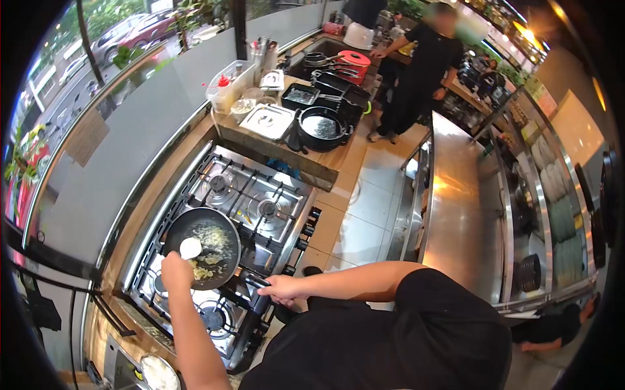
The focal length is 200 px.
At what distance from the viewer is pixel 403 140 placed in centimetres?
208.2

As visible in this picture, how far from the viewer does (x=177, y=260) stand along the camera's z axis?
40.6cm

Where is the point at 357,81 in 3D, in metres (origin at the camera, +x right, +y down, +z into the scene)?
(0.359, -0.901, 1.338)

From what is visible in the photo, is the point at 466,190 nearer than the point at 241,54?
No

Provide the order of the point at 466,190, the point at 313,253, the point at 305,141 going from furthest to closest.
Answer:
the point at 313,253
the point at 466,190
the point at 305,141

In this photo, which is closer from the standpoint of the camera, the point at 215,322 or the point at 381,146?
the point at 215,322

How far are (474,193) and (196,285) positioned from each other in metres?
1.602

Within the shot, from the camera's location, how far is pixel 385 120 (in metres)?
2.203

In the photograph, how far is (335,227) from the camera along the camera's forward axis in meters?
1.571

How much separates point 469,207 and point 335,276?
3.718ft

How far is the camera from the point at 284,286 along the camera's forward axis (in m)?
0.482

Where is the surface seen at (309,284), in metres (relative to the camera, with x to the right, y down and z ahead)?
(-0.004, 0.213, 0.460)

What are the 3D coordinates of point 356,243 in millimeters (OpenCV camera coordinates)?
(358, 359, 1532)

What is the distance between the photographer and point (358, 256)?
1481 mm

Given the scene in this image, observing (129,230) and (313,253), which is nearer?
(129,230)

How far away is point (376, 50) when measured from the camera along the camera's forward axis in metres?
1.452

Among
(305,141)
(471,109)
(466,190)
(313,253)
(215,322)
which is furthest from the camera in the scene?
(471,109)

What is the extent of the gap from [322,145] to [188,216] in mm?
582

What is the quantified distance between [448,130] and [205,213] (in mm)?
1881

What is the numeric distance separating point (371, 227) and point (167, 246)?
148.4 cm

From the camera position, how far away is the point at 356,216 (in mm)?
1669

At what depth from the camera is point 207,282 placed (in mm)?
549

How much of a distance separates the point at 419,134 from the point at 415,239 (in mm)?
1658
